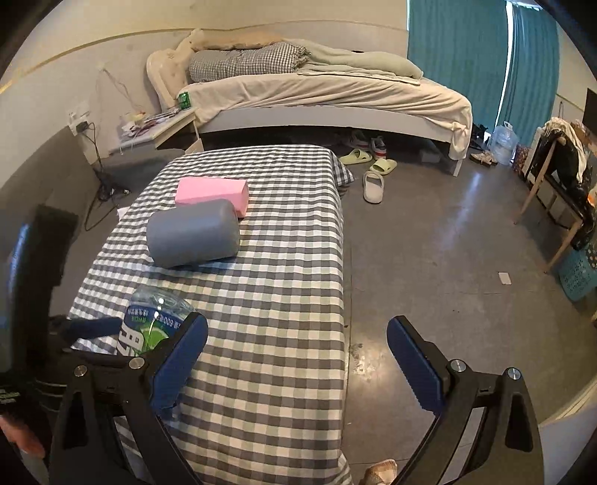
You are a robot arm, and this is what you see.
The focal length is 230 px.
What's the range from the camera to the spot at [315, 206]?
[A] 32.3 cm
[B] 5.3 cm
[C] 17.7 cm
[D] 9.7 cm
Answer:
[A]
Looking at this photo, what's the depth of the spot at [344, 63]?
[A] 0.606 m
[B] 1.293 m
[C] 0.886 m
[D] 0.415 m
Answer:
[B]
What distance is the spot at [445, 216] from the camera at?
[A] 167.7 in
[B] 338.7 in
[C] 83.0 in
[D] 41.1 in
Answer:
[D]
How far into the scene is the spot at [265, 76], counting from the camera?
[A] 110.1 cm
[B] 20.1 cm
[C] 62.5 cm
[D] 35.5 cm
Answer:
[A]
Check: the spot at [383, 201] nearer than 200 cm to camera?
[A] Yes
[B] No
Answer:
[A]
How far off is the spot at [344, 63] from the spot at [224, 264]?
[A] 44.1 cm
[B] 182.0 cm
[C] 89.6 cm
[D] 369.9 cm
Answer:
[B]
